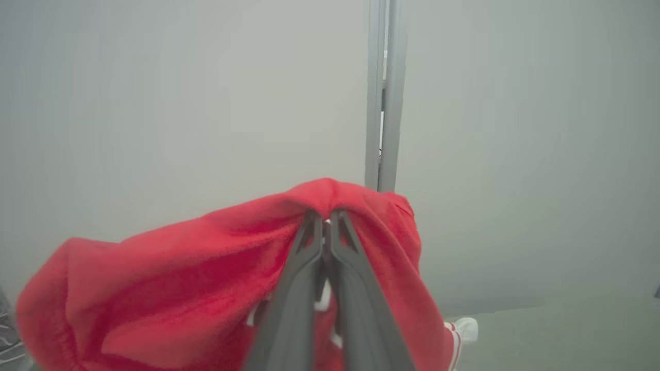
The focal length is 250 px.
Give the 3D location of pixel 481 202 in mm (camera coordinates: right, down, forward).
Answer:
(372, 56, 613)

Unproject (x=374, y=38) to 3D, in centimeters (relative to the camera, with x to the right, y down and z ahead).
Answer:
(8.7, -26.7, 47.6)

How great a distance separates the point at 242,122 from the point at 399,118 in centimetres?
32.2

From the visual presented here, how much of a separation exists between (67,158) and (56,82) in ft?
0.49

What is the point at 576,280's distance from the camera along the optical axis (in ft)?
2.36

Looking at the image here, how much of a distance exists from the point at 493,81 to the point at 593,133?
307 millimetres

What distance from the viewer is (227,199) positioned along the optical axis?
555 millimetres

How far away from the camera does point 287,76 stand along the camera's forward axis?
0.48 metres

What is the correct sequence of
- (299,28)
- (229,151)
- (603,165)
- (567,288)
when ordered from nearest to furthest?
1. (299,28)
2. (229,151)
3. (603,165)
4. (567,288)

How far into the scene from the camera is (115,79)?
45.7 centimetres

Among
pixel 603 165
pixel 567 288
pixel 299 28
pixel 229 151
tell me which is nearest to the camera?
pixel 299 28

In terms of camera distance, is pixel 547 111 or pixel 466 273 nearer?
pixel 547 111

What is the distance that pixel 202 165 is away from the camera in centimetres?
52.8

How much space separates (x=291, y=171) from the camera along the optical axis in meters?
0.55

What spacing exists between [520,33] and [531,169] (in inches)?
11.95

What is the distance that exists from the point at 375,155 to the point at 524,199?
0.40 meters

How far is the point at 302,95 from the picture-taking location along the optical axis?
1.636 ft

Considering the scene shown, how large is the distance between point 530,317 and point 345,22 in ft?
2.04

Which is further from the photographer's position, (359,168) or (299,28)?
(359,168)

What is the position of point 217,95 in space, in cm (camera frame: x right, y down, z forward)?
(-21.1, -16.1, 48.5)

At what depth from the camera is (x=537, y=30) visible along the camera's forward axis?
493 millimetres

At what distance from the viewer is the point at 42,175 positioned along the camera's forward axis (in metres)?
0.50
